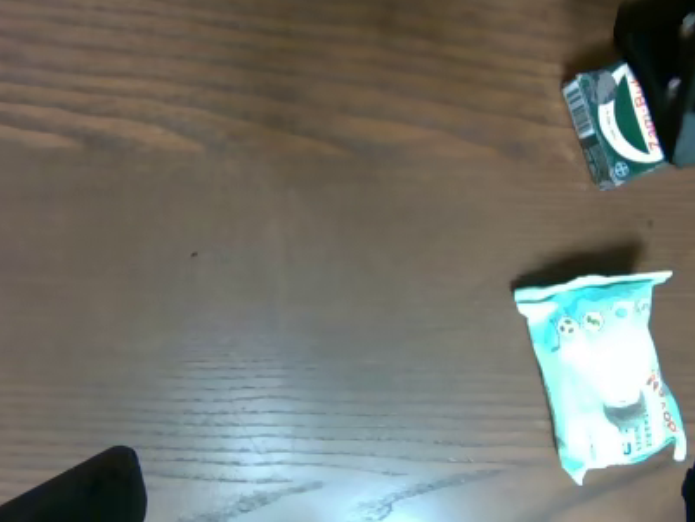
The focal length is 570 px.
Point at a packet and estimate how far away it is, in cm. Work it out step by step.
Location: (616, 410)
Opposite edges: (590, 277), (626, 464)
Span in pixels = √((626 − 590)² + (464 − 277)²) = 190 px
True span ≈ 10.9 cm
Distance = focal length × true span ÷ span in pixels = 570 × 10.9 ÷ 190 = 32.7 cm
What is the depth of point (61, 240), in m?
0.288
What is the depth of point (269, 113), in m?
0.301
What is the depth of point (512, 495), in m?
0.334
